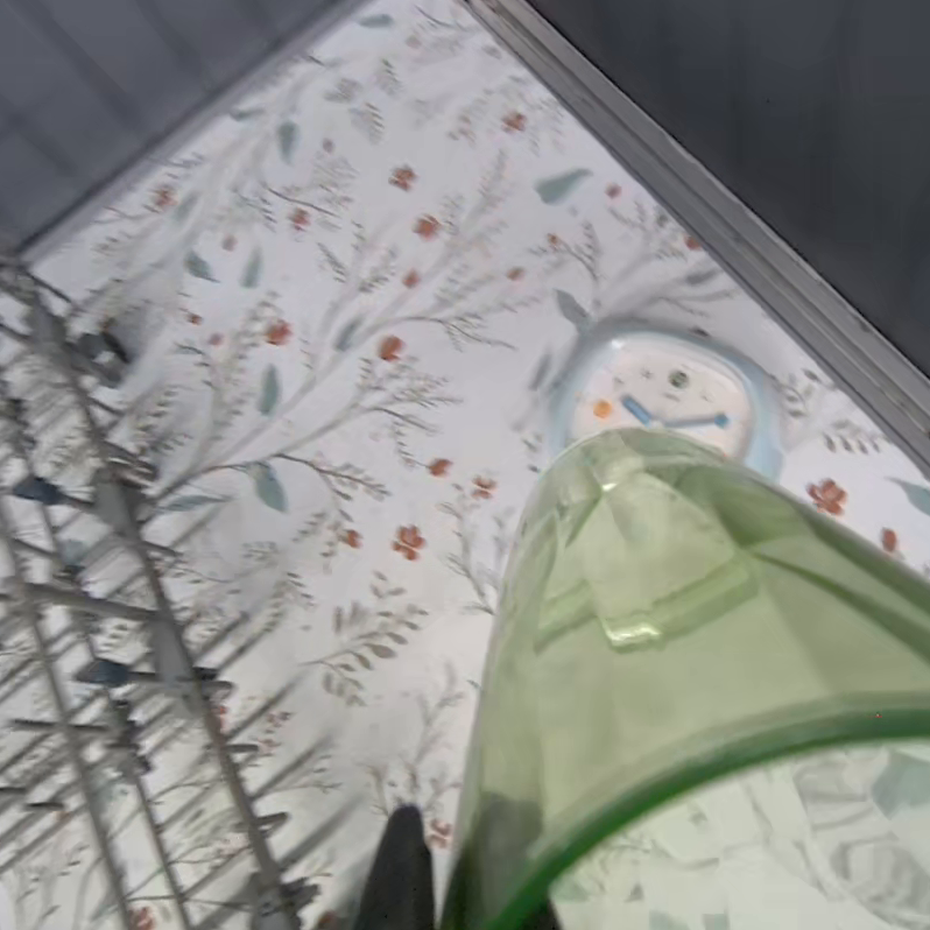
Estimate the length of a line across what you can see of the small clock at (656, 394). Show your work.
Real span ≈ 9.6 cm
Opposite edges: (558, 383), (777, 408)
Apparent span = sqrt((777 - 558)^2 + (408 - 383)^2) = 220 px
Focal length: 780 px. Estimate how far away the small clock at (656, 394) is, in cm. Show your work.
Depth = focal length * real span / apparent span = 780 * 9.6 / 220 = 34.0 cm
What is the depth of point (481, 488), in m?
0.399
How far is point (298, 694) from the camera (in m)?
0.387
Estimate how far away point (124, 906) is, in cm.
21.8
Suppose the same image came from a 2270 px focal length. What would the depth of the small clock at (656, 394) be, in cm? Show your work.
Depth = focal length * real span / apparent span = 2270 * 9.6 / 220 = 99.1 cm
